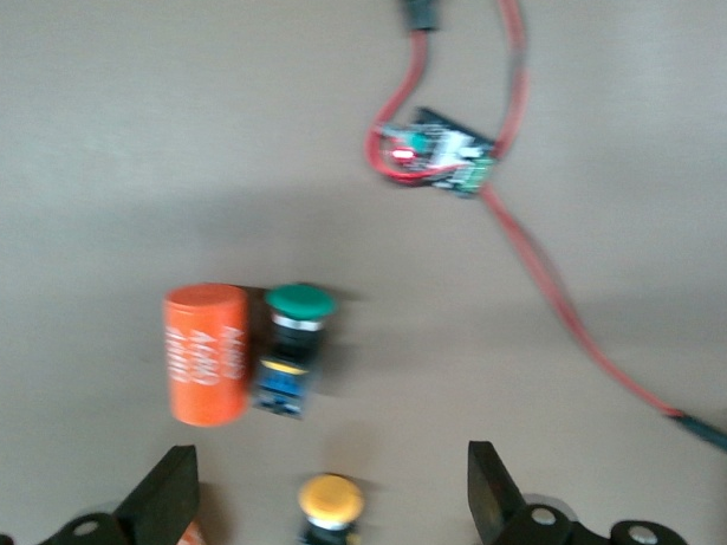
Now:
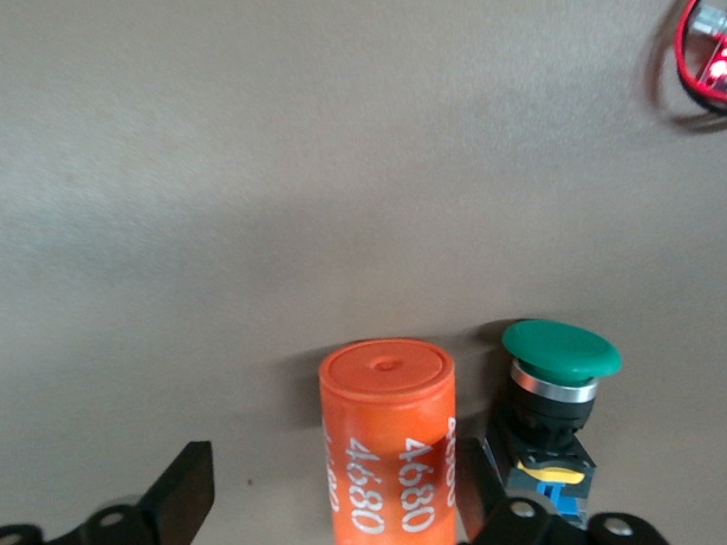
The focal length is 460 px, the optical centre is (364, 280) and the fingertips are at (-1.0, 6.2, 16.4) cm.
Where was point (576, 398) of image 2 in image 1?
[299, 327]
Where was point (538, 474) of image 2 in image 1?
[269, 364]
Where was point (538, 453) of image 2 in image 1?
[277, 356]
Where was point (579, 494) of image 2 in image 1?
[299, 384]
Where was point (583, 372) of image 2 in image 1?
[304, 313]
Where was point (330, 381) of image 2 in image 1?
[171, 298]
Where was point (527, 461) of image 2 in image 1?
[270, 359]
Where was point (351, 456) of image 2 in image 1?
[174, 338]
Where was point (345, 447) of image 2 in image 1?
[171, 333]
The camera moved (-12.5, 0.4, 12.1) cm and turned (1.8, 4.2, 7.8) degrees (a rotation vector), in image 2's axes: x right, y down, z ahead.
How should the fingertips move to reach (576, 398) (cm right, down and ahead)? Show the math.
In image 1: (299, 327)
Lens distortion: small
Corrected for the turn = (299, 327) rotated by (-1.8, -4.2, -7.8) degrees = (272, 353)
Parallax in x = 272 - 576 = -304 px
Pixels from centre = 272 - 364 = -92 px
Depth = (focal length · move right - pixels from centre · move ahead) / parallax = (460 · (-12.5) - (-92) · 12.1) / (-304) = (-5750 - (-1113.2)) / (-304) = -4636.8 / (-304) = 15.3 cm
Right of the camera = (x - centre x) · depth / focal length = (576 - 364) · 15.3 / 460 = 7.1 cm
Down from the camera = (y - centre y) · depth / focal length = (398 - 280) · 15.3 / 460 = 3.9 cm
From the fingertips = (right, down, depth) - fingertips = (7.1, 3.9, 15.3) - (-1.0, 6.2, 16.4) = (8.1, -2.3, -1.1) cm
Would the fingertips close on that exact spot? no
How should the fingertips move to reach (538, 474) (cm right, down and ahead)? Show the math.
In image 1: (269, 364)
Lens distortion: small
Corrected for the turn = (269, 364) rotated by (-1.8, -4.2, -7.8) degrees = (246, 395)
Parallax in x = 246 - 538 = -292 px
Pixels from centre = 246 - 364 = -118 px
Depth = (focal length · move right - pixels from centre · move ahead) / parallax = (460 · (-12.5) - (-118) · 12.1) / (-292) = (-5750 - (-1427.8)) / (-292) = -4322.2 / (-292) = 14.8 cm
Right of the camera = (x - centre x) · depth / focal length = (538 - 364) · 14.8 / 460 = 5.6 cm
Down from the camera = (y - centre y) · depth / focal length = (474 - 280) · 14.8 / 460 = 6.2 cm
From the fingertips = (right, down, depth) - fingertips = (5.6, 6.2, 14.8) - (-1.0, 6.2, 16.4) = (6.6, 0.0, -1.6) cm
Would the fingertips close on that exact spot? no
